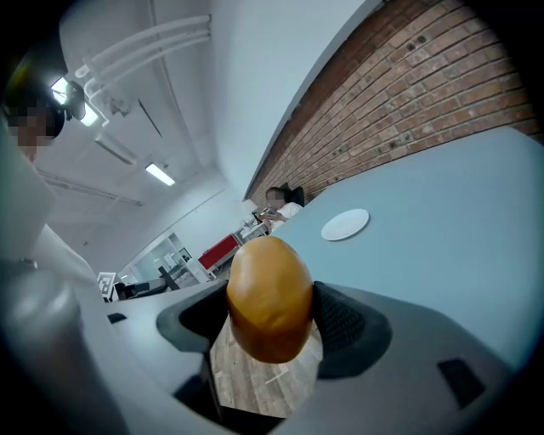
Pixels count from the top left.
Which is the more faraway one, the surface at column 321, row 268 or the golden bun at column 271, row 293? I'd go with the surface at column 321, row 268.
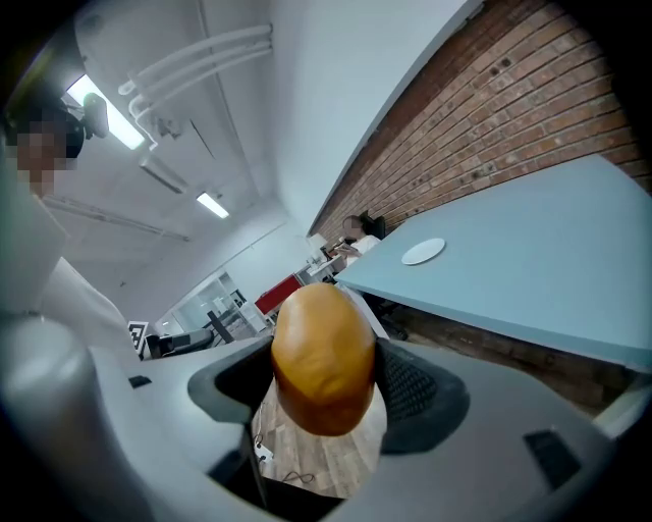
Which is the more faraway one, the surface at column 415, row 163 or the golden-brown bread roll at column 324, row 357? I'd go with the surface at column 415, row 163.
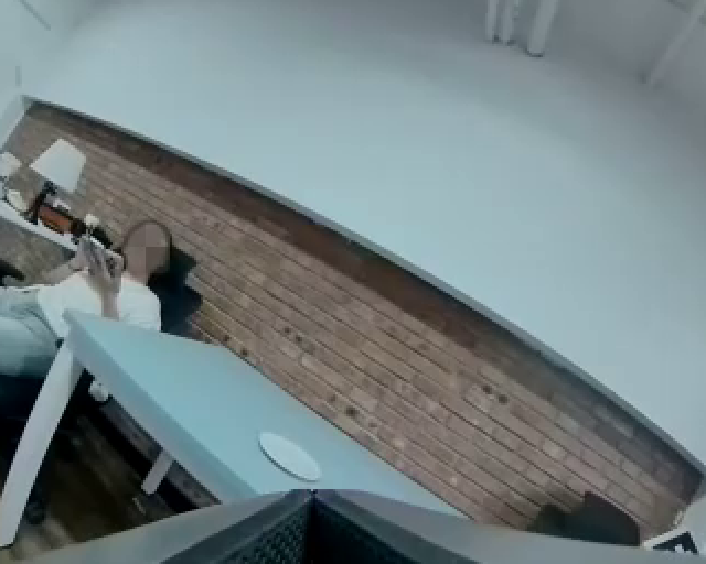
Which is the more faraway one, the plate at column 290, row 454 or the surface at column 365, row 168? I'd go with the surface at column 365, row 168.
